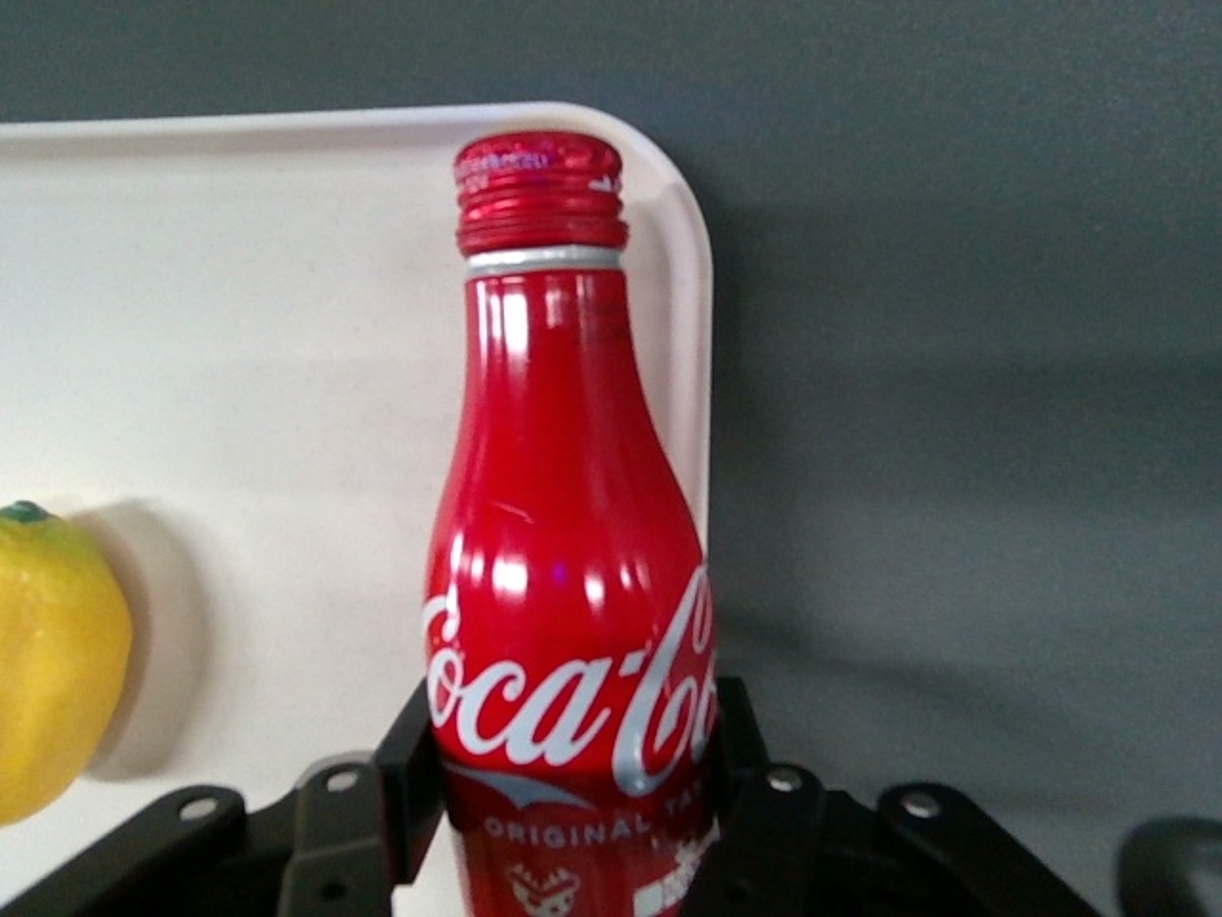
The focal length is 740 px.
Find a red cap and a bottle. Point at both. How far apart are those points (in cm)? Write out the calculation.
Red cap: pixel (539, 190), depth ≈ 10.9 cm
Bottle: pixel (564, 516), depth ≈ 11.1 cm
Offset across the image ≈ 4.9 cm
Depth offset = 11.1 - 10.9 = 0.2 cm
Distance = sqrt(offset across the image^2 + depth offset^2) = sqrt(4.9^2 + 0.2^2) = 4.9 cm
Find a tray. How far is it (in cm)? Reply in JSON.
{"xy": [251, 344], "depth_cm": 18.0}
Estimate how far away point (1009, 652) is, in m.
0.17
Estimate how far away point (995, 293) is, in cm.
15.7
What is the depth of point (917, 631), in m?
0.17
